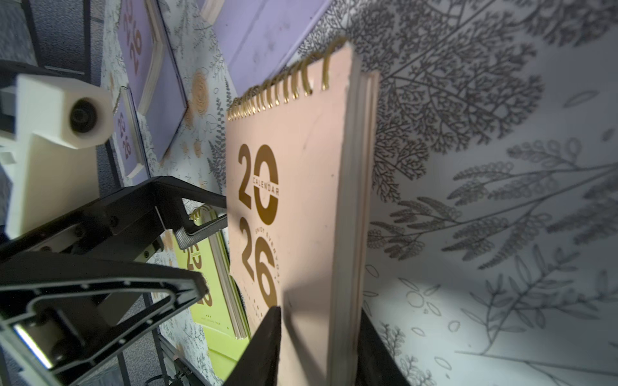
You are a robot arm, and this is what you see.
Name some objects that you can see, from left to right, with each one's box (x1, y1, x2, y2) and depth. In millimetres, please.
1. purple desk calendar: [117, 0, 154, 110]; 289 mm
2. purple desk calendar: [213, 0, 332, 95]; 146 mm

